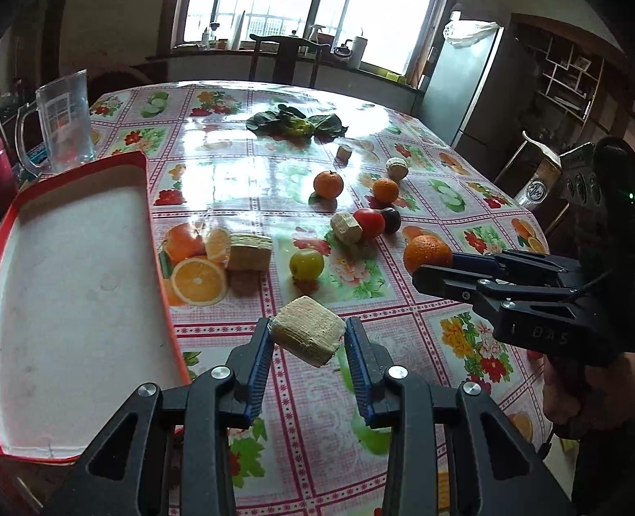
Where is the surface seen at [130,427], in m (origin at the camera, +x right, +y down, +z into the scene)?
(-0.056, 0.051, 0.047)

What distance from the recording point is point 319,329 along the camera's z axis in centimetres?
10.8

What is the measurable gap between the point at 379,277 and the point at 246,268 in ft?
0.39

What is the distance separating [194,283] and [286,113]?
345 mm

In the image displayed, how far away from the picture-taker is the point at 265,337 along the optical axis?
0.10 metres

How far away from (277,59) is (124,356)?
156.2 cm

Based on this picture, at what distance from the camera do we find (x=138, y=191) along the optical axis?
220 mm

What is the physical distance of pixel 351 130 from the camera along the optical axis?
45.1 cm

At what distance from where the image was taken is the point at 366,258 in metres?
0.24

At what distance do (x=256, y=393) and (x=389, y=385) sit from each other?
4.5cm

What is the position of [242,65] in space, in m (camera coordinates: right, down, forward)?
(-0.431, -1.144, 1.133)

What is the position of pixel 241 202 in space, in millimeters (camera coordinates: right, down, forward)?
(-79, -58, 251)

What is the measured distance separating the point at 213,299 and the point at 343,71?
170.8 cm

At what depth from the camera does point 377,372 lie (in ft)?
0.26

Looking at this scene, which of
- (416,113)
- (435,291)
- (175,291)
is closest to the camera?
(435,291)

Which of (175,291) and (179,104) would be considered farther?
(179,104)

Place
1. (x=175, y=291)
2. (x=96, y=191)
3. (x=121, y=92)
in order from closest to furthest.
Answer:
(x=175, y=291) → (x=96, y=191) → (x=121, y=92)

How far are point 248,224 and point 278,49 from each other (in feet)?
4.73

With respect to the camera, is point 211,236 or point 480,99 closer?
point 211,236

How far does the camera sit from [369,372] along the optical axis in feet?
0.26

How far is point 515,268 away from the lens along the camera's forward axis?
0.471 ft

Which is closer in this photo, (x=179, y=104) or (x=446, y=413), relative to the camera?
(x=446, y=413)

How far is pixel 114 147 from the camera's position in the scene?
276 mm
